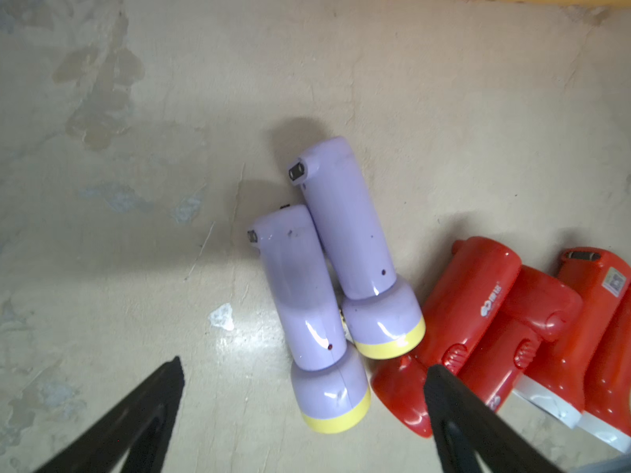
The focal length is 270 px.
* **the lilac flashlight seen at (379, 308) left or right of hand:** right
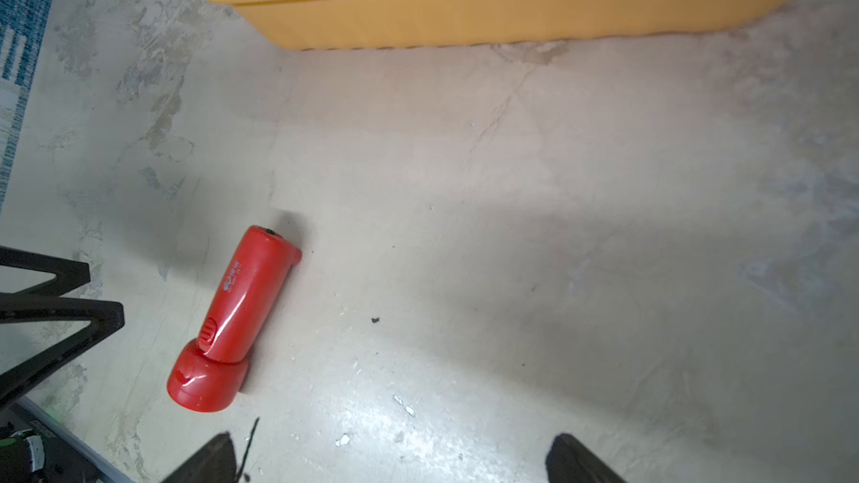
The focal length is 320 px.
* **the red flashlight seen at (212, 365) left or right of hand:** left
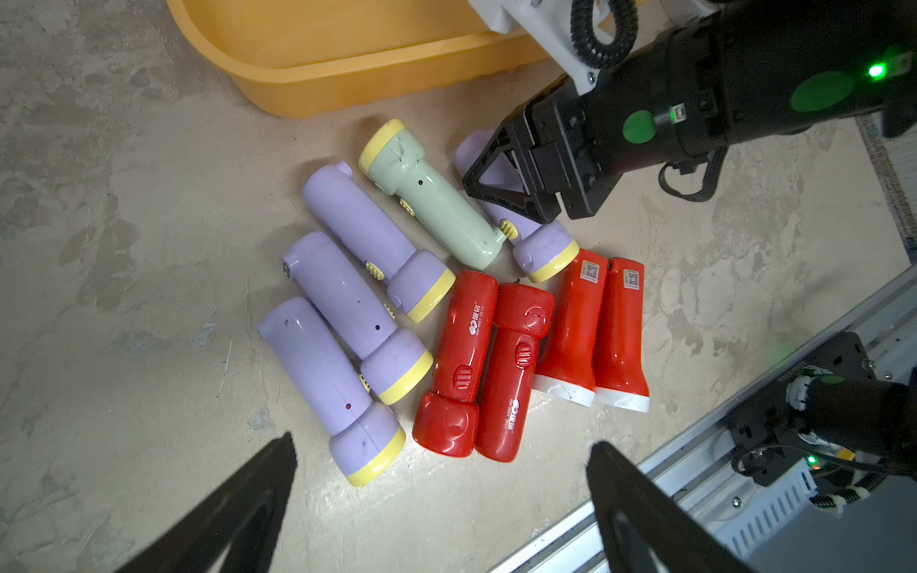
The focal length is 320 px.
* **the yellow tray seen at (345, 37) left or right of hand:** left
